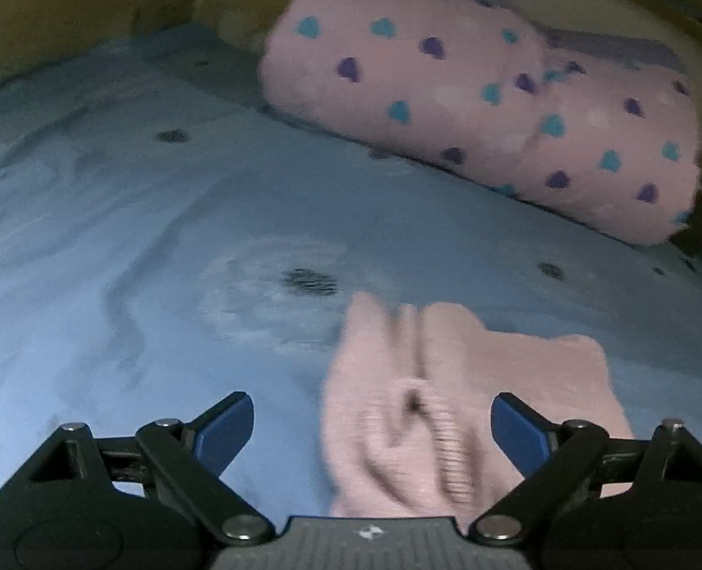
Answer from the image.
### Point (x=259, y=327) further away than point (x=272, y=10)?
nope

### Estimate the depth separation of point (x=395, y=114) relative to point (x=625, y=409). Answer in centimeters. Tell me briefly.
Estimated 33.8 cm.

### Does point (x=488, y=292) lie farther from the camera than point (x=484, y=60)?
nope

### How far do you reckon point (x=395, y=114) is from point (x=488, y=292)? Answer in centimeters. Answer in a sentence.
I'd say 37.0 cm.

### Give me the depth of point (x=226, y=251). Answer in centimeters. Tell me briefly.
Maybe 39.4 cm.

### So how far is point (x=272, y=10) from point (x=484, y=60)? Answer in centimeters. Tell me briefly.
Somewhere around 84.9 cm.

